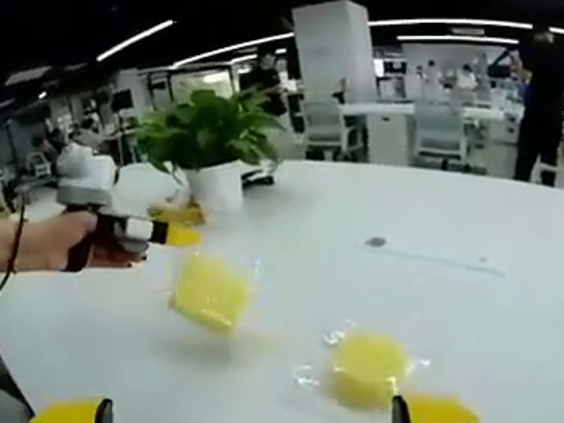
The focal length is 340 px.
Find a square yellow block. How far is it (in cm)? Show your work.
Pixel: (212, 293)
Edges: (180, 276), (244, 308)
Span in pixels = √((244 - 180)² + (308 - 276)²) = 72 px
Real span ≈ 8.6 cm
Depth = focal length × real span / span in pixels = 340 × 8.6 / 72 = 40.6 cm
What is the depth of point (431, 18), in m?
4.26
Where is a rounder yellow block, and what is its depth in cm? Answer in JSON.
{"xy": [371, 363], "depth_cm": 32.3}
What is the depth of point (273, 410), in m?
0.33
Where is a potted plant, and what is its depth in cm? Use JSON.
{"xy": [202, 139], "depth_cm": 73.6}
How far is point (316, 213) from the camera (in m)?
0.80
